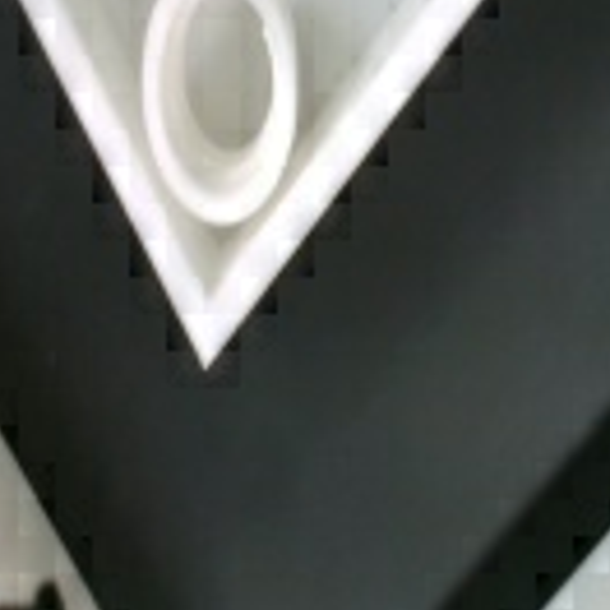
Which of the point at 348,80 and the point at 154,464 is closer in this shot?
the point at 348,80

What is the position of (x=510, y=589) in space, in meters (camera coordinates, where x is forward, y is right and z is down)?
(0.206, 0.058, 0.045)

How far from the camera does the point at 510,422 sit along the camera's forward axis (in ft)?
0.649

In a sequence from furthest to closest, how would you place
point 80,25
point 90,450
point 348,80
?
point 90,450, point 348,80, point 80,25

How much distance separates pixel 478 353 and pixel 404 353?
20 millimetres

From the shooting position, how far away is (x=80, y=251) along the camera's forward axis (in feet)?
0.614

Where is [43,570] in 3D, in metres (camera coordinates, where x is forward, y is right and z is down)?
(0.190, -0.067, 0.038)

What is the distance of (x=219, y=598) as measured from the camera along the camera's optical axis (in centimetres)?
20.5

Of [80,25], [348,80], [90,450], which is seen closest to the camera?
[80,25]

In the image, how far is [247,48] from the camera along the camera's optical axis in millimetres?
181

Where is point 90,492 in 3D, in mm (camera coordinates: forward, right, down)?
(199, -58, 28)

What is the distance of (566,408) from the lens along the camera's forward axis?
197mm

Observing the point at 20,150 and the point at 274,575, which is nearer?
the point at 20,150

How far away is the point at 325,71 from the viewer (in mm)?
182

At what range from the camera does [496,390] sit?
0.196m

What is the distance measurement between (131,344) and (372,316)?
0.207 ft

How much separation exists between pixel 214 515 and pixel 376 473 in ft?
0.146

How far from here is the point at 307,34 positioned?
0.181m

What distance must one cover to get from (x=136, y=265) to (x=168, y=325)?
0.012 metres

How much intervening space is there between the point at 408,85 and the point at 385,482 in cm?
7.2

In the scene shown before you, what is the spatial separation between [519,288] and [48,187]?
4.80 inches

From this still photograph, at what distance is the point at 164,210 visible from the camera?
0.514 feet

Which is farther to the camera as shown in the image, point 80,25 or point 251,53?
point 251,53
